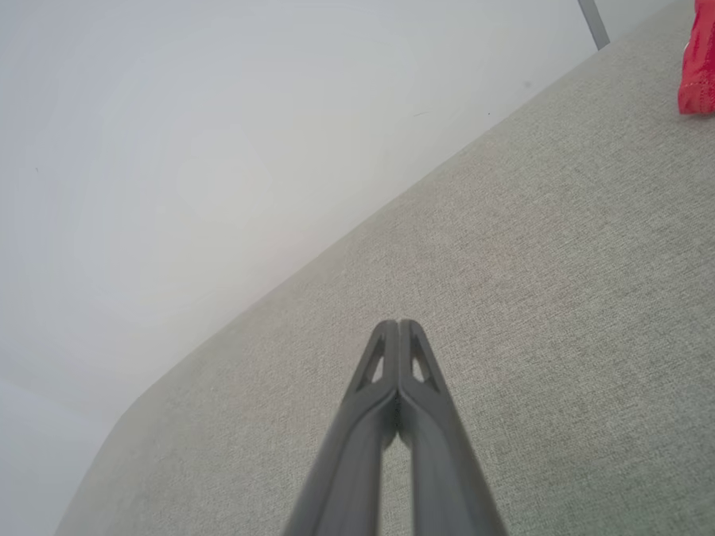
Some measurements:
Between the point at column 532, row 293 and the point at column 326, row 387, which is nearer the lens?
the point at column 532, row 293
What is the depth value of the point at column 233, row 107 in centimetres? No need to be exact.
55 centimeters
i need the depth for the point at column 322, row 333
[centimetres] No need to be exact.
33 centimeters
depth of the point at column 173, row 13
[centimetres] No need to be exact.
47 centimeters
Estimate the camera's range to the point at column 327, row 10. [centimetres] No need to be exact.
49 centimeters
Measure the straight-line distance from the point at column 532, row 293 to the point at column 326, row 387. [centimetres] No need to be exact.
16 centimeters
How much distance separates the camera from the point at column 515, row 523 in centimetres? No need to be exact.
15 centimeters
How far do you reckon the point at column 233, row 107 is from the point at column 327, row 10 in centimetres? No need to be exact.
18 centimeters
